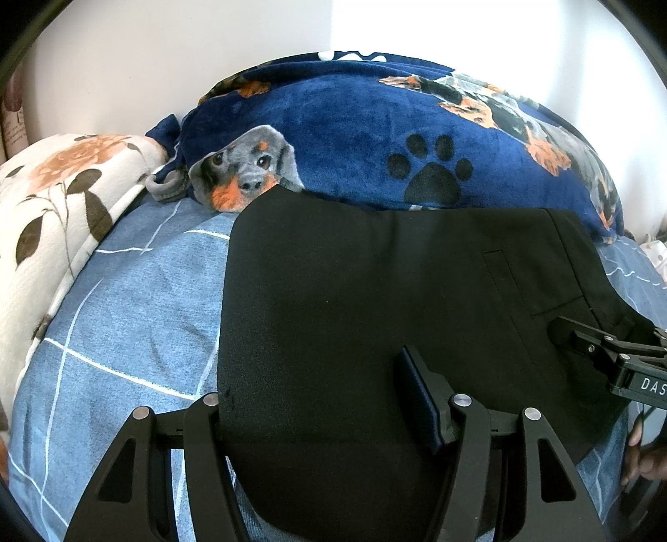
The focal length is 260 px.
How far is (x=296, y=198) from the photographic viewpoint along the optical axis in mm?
179

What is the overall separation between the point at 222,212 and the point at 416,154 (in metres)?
0.173

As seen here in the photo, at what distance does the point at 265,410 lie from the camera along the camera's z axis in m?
0.082

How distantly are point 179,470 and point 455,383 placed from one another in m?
0.138

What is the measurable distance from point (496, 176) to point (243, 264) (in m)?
0.217

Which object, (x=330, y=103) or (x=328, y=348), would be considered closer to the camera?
(x=328, y=348)

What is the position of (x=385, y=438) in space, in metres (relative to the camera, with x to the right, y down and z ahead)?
(0.020, 0.060, 0.084)

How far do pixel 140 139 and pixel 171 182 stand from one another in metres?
0.136

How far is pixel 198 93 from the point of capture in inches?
10.53

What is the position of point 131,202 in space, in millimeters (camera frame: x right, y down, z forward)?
(-240, -94, 222)

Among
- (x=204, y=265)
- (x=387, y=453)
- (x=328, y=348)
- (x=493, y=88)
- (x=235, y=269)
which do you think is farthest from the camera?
(x=493, y=88)

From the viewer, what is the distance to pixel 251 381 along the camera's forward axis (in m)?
0.089

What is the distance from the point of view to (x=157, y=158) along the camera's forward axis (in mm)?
261

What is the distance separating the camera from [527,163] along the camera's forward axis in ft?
0.581

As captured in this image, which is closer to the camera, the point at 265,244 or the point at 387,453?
the point at 387,453

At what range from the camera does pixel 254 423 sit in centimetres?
7.6

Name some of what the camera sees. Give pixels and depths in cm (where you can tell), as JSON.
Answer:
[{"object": "navy dog-and-paw blanket", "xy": [396, 138], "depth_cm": 17.8}, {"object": "blue checked bed sheet", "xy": [125, 317], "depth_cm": 13.2}, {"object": "white floral quilt", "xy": [50, 200]}, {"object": "black pants", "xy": [375, 300], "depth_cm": 13.3}]

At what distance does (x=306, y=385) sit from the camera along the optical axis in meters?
0.095
